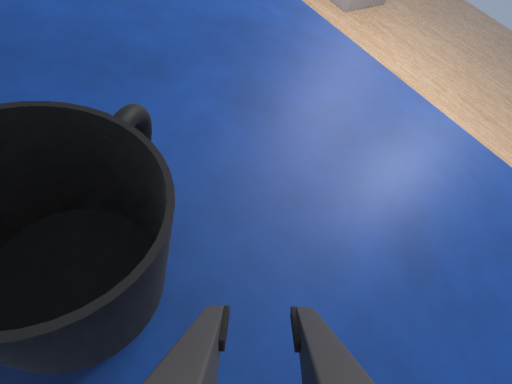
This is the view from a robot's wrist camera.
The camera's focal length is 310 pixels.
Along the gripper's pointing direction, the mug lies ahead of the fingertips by 7 centimetres.
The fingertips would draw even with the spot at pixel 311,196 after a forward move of 15 centimetres.
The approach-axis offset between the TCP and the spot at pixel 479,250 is 15 centimetres.
